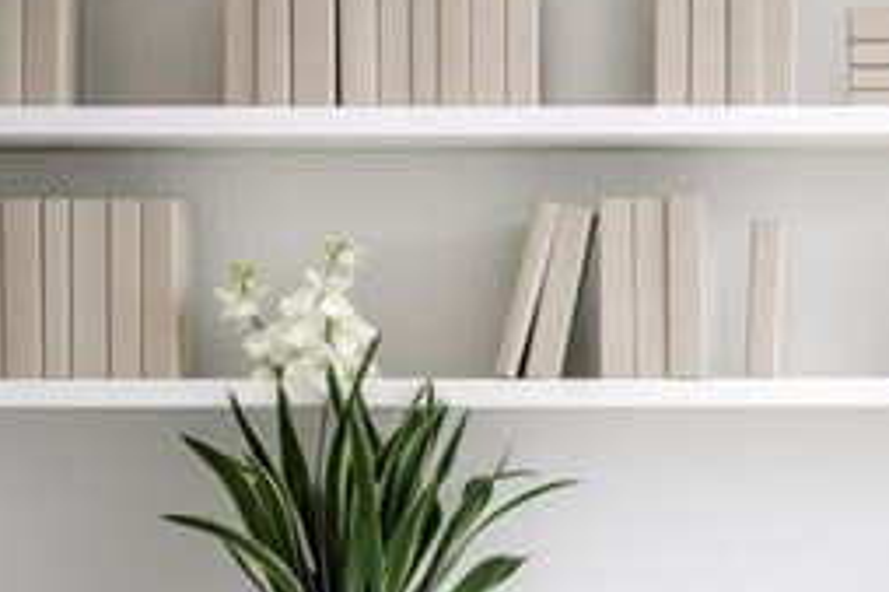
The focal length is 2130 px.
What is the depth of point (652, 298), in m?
2.723
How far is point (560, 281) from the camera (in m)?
2.740
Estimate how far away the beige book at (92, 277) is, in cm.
269.9
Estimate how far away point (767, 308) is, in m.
2.736
